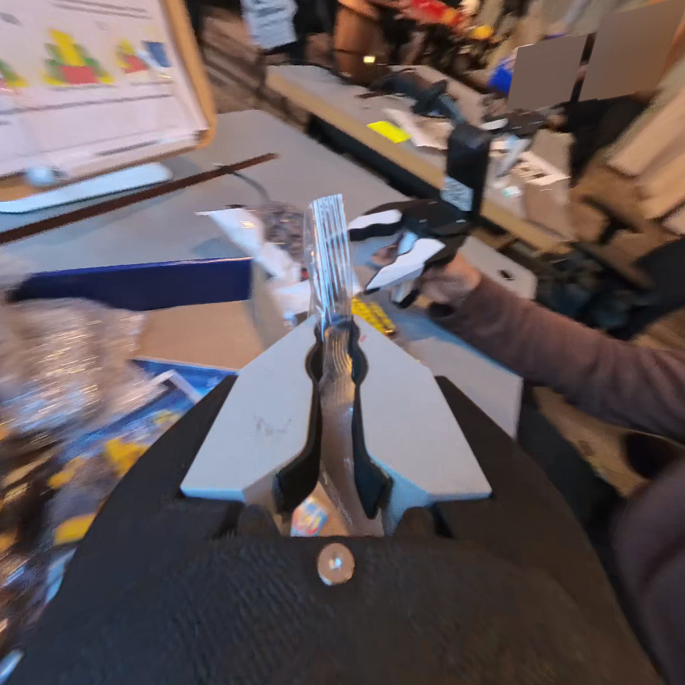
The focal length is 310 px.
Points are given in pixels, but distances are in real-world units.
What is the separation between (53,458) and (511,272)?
753mm

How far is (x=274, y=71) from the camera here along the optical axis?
705mm

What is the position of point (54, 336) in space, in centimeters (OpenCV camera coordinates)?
(-21.5, -0.4, 23.0)

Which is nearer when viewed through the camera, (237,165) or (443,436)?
(443,436)

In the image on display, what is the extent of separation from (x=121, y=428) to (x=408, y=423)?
254mm

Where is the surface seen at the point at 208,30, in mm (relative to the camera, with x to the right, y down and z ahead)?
(-1374, -3186, 3223)

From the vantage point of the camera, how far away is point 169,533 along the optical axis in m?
0.056

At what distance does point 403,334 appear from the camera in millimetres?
436

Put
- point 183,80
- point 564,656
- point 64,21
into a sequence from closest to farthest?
point 564,656 → point 64,21 → point 183,80

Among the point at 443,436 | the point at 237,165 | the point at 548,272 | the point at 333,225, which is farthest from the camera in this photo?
the point at 548,272

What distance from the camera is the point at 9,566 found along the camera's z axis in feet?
0.541

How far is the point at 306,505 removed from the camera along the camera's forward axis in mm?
260

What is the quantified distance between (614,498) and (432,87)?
0.977 metres

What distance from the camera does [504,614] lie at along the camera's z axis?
0.044 metres

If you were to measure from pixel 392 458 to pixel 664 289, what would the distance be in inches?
52.07

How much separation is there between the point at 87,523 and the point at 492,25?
7527 mm

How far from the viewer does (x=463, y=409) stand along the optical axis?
8.4cm

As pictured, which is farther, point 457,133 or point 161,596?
point 457,133

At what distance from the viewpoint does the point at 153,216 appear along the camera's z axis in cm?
41.4

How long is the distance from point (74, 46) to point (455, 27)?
5.929 m

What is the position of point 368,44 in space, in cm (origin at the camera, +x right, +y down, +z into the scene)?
(27.7, -322.2, 342.3)

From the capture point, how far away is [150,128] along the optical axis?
0.379 m

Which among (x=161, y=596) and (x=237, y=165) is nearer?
(x=161, y=596)
